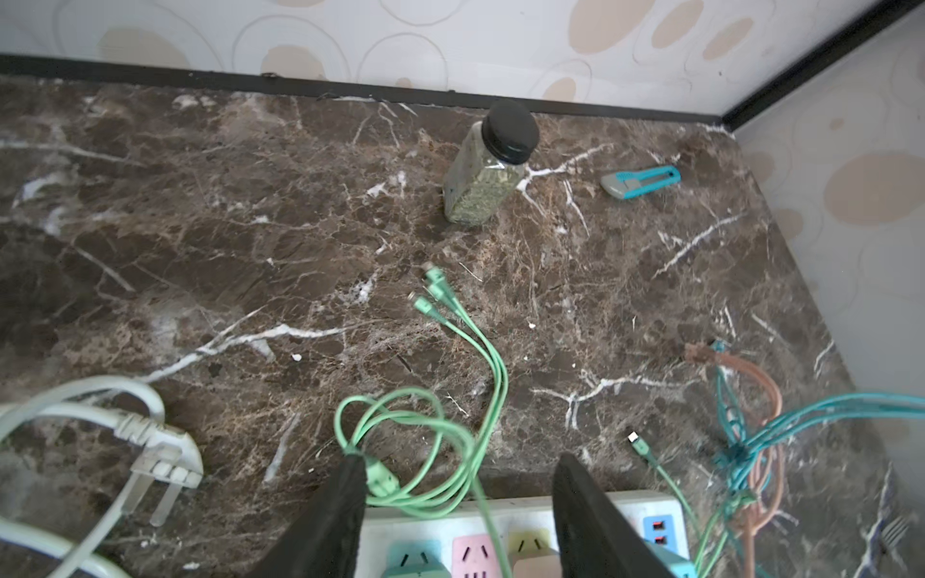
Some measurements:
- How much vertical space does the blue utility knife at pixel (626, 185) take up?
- approx. 1.6 centimetres
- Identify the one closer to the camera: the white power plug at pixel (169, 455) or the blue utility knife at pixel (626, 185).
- the white power plug
